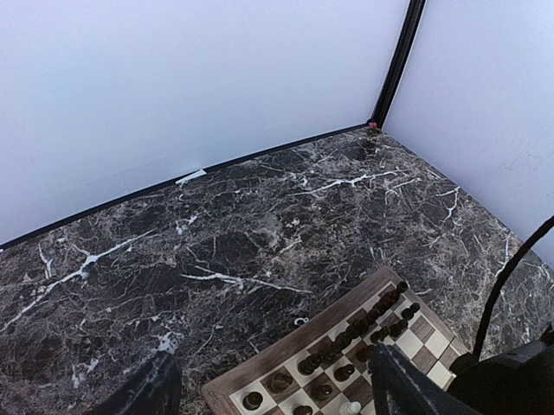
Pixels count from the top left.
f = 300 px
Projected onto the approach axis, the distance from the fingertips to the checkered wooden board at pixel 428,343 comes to 15.0 cm.
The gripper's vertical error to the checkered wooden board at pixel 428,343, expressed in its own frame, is 19.0 cm down.
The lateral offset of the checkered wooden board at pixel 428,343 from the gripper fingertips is 19.2 cm to the right.
